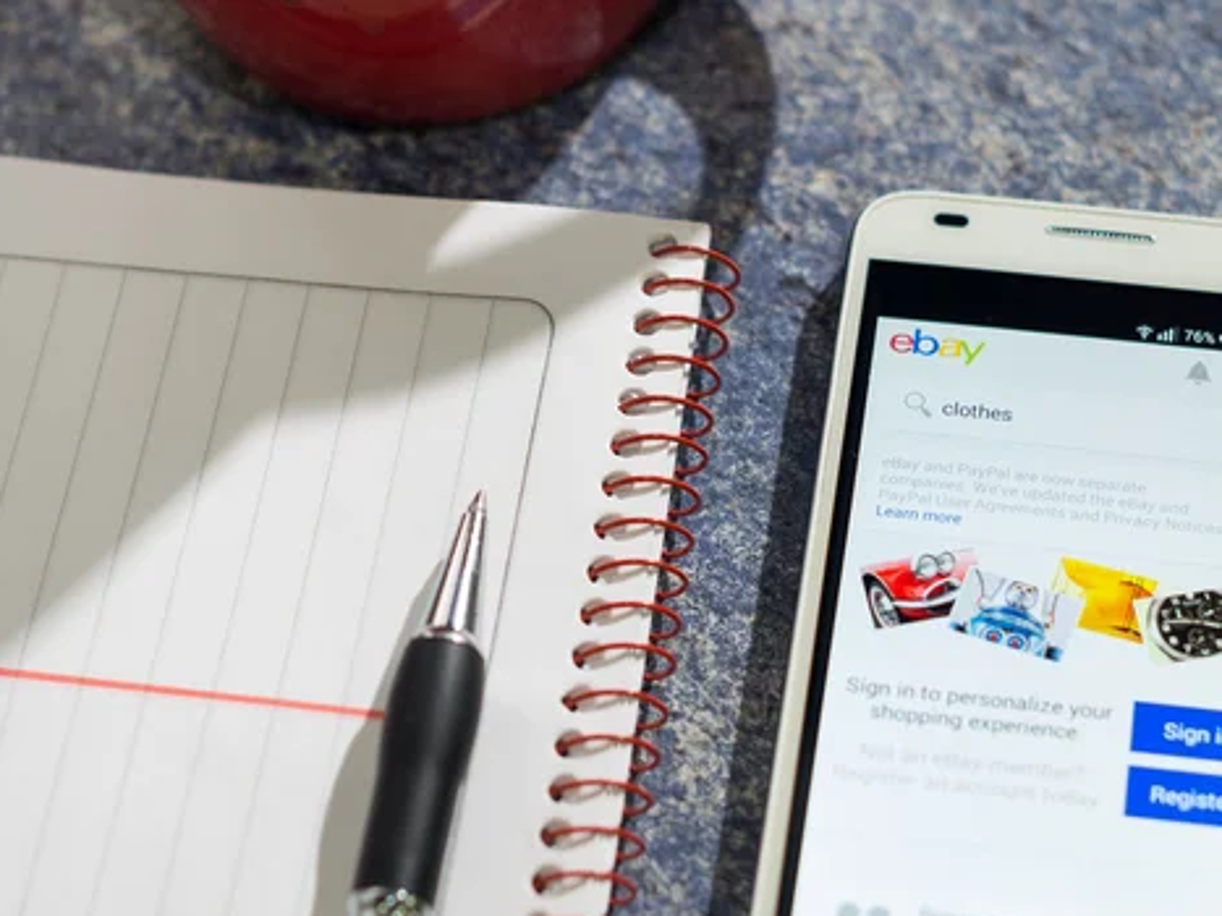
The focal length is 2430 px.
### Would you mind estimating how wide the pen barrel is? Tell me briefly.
The real width of the pen barrel is roughly 1 centimetre.

